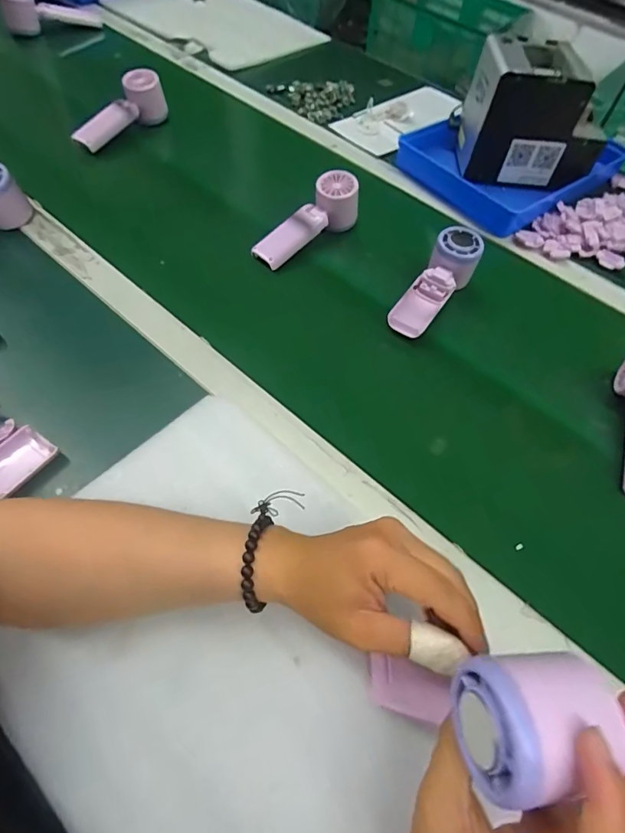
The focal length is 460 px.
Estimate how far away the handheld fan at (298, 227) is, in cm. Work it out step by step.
Endpoints: (357, 178), (271, 270)
Actual size: about 16.4 cm
Apparent size = sqrt((357 - 271)^2 + (270 - 178)^2) = 126 px
Depth = focal length * actual size / apparent size = 460 * 16.4 / 126 = 59.9 cm
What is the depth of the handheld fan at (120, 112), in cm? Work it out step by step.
Endpoints: (71, 136), (164, 95)
Actual size: about 15.5 cm
Apparent size = sqrt((164 - 71)^2 + (136 - 95)^2) = 102 px
Depth = focal length * actual size / apparent size = 460 * 15.5 / 102 = 69.9 cm
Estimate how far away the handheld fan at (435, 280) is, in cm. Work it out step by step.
Endpoints: (472, 230), (404, 336)
Actual size: about 15.2 cm
Apparent size = sqrt((472 - 404)^2 + (336 - 230)^2) = 126 px
Depth = focal length * actual size / apparent size = 460 * 15.2 / 126 = 55.5 cm
